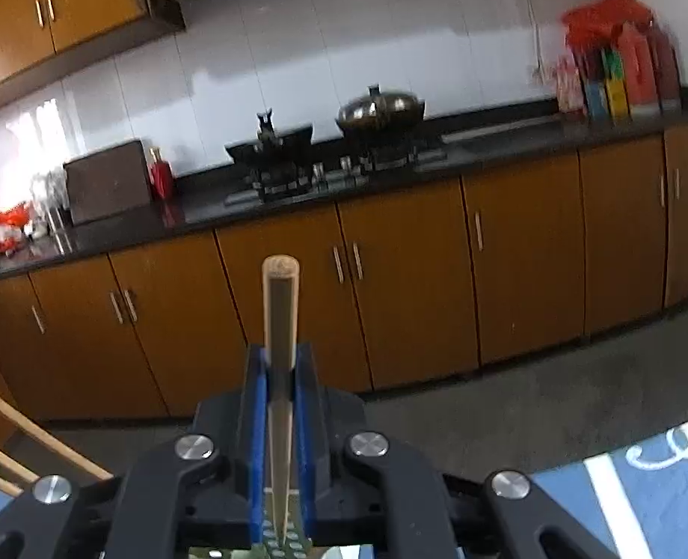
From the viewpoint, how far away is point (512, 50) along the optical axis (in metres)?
1.66

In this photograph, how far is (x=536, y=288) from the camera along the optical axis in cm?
143.4

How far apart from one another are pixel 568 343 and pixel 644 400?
16.99 inches

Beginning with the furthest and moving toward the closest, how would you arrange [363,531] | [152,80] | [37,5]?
[152,80] → [37,5] → [363,531]

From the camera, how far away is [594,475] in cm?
38.7

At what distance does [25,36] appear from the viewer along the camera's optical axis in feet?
4.06

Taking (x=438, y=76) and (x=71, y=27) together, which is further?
(x=438, y=76)

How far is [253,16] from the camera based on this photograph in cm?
160.2

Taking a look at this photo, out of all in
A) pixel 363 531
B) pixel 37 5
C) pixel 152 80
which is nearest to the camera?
pixel 363 531

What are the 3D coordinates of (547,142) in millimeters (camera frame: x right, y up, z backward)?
(657, 415, -1314)

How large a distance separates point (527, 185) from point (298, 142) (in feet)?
2.47

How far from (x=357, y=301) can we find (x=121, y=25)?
4.073 feet

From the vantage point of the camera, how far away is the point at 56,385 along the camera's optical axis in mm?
1548

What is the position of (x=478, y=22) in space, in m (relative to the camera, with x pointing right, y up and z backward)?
(0.588, 1.030, -1.625)

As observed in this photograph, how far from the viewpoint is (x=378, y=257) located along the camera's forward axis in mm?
1378

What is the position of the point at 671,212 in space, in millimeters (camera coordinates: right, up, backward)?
(1192, 208, -1333)

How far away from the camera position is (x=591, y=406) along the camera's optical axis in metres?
1.27

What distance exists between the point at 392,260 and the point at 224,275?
1.693 feet

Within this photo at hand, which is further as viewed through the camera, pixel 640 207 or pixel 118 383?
pixel 118 383

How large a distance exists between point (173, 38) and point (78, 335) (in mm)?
1256

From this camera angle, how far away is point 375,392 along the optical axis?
1.59 metres

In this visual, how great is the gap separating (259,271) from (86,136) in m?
1.13
